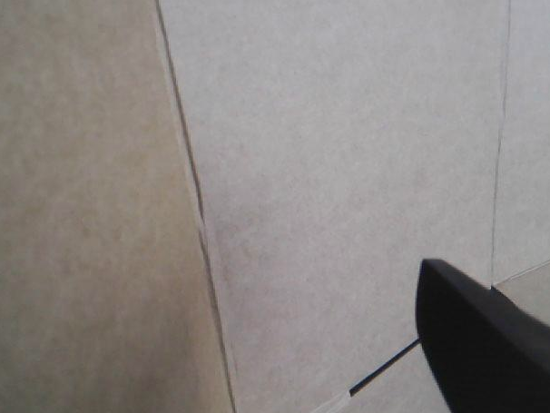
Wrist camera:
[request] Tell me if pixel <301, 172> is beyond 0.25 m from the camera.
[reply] No
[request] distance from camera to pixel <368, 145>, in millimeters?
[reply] Roughly 187 mm.
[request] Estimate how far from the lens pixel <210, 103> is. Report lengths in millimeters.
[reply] Approximately 139 mm.
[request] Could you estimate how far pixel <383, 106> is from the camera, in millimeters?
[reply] Pixel <383, 106> sits about 186 mm away.
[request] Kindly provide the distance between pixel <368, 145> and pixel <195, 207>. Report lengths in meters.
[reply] I'd say 0.081 m.
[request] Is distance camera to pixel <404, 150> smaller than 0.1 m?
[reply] No
